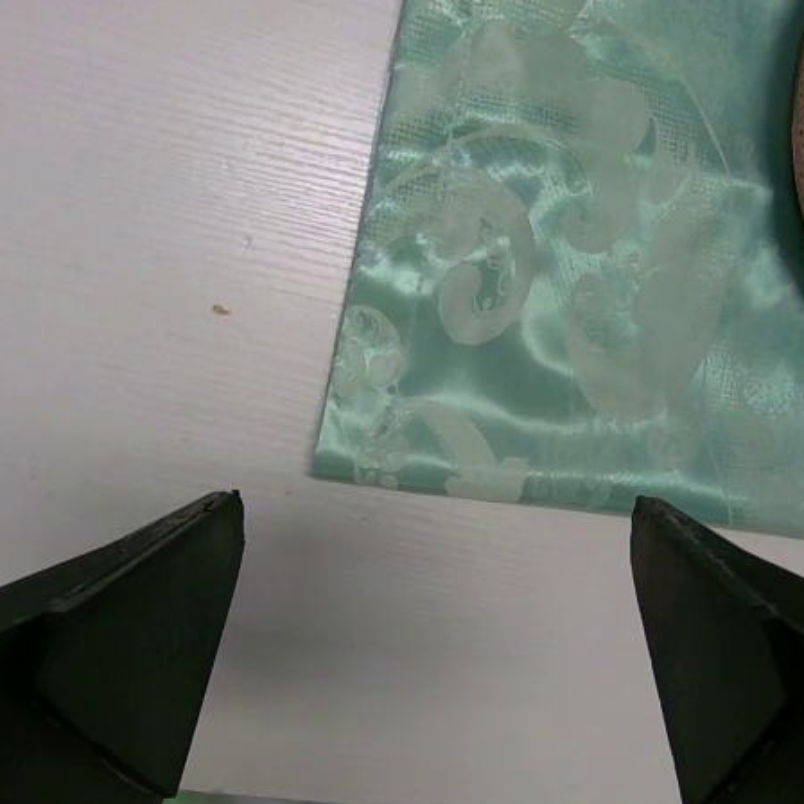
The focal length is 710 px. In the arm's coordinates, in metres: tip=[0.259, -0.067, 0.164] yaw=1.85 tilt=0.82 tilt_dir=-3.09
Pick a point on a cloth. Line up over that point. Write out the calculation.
Cloth: pixel (593, 318)
Spot straight below the gripper: (365, 439)
Gap right in the picture ≈ 0.098 m
Gap up in the picture ≈ 0.051 m
Picture right, in the arm's axes = (cos(yaw), sin(yaw)) = (cos(1.85), sin(1.85)) = (-0.276, 0.961)
Picture up, in the arm's axes = (-sin(yaw), cos(yaw)) = (-0.961, -0.276)
Move = gap right × picture right + gap up × picture up = 0.098 × (-0.276, 0.961) + 0.051 × (-0.961, -0.276) = (-0.076, 0.080) m
Target = tip + move = (0.259, -0.067) + (-0.076, 0.080) = (0.183, 0.013) m
Distance to move = √((-0.076)² + 0.080²) = 0.110 m
Already lined up (within 0.02 m)? 0.110 ≥ 0.02, so no
